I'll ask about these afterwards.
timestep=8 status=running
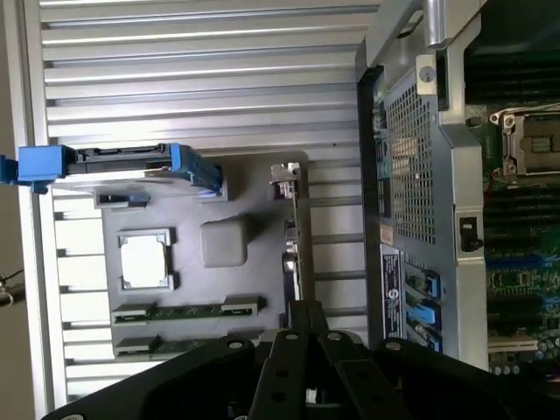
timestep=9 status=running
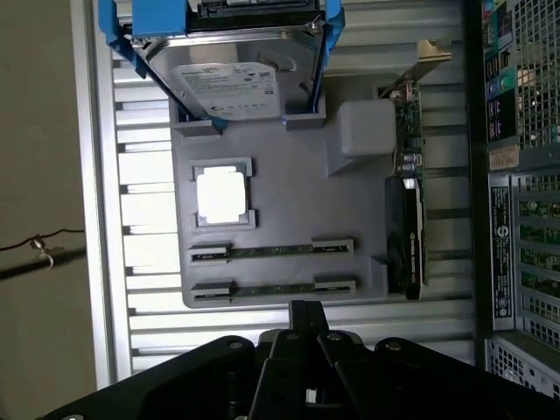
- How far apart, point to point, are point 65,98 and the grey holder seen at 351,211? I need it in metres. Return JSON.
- {"estimate_m": 1.263}
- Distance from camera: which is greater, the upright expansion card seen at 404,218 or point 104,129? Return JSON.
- {"estimate": "point 104,129"}
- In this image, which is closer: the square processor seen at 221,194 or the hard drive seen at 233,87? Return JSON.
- {"estimate": "hard drive"}
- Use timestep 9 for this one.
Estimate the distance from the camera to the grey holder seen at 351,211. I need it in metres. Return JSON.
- {"estimate_m": 0.316}
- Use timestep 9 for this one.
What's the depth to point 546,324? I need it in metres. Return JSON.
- {"estimate_m": 0.273}
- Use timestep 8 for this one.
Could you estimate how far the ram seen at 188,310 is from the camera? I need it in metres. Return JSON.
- {"estimate_m": 0.351}
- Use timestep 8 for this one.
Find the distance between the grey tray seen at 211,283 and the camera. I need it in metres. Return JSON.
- {"estimate_m": 0.357}
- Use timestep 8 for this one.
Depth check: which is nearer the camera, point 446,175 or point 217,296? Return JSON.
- {"estimate": "point 446,175"}
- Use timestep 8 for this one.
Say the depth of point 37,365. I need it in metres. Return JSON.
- {"estimate_m": 0.368}
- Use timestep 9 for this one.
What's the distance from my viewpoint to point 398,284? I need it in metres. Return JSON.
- {"estimate_m": 0.270}
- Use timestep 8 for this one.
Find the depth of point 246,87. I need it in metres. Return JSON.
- {"estimate_m": 0.363}
